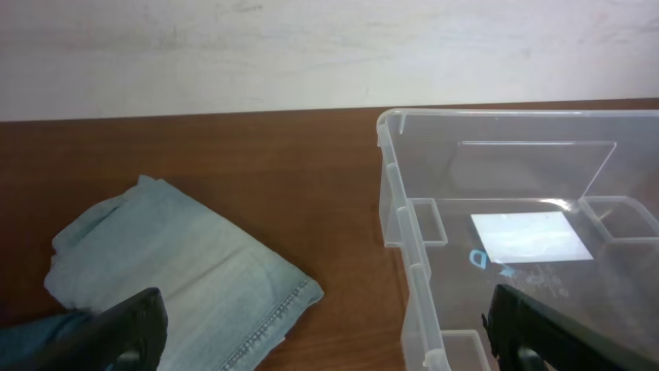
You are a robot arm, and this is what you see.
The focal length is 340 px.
A string stretched from point (555, 135) to point (334, 306) would measure 32 cm.
Relative to the camera, point (354, 226) sits at a depth of 42 cm.
As far as I can tell, point (312, 131) is 56 cm from the camera.
